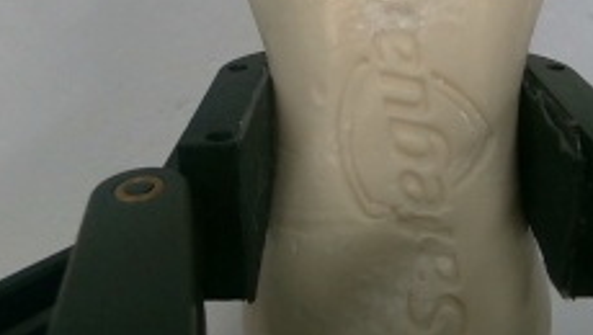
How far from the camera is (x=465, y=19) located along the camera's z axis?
82 millimetres

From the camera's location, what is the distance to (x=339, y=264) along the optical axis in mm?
89

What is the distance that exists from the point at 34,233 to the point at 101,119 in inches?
1.37

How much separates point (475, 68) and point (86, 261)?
0.195 feet

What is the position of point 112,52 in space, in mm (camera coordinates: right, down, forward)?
(-50, -32, 158)

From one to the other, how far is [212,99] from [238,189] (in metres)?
0.02

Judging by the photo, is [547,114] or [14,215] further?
[14,215]

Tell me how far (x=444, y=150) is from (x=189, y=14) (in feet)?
0.32

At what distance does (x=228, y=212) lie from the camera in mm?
79

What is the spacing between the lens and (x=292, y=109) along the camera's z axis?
3.58 inches

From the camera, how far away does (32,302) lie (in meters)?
0.07

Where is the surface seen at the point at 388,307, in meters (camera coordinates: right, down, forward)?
(0.014, 0.022, 0.089)

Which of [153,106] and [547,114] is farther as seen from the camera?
[153,106]

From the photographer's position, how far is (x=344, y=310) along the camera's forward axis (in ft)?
0.30

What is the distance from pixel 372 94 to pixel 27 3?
0.392 feet

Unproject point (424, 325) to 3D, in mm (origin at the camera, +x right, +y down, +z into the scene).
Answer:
(20, 25, 88)

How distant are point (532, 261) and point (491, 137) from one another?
24mm

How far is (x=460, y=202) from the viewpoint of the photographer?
8.6cm

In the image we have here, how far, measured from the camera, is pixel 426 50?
3.26 inches

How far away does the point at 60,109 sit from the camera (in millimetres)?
159
